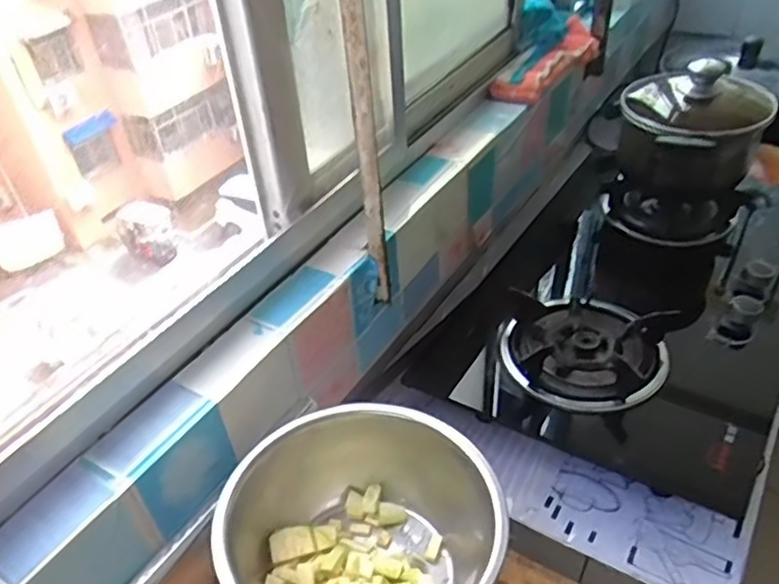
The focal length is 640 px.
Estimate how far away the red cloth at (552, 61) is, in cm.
103.6
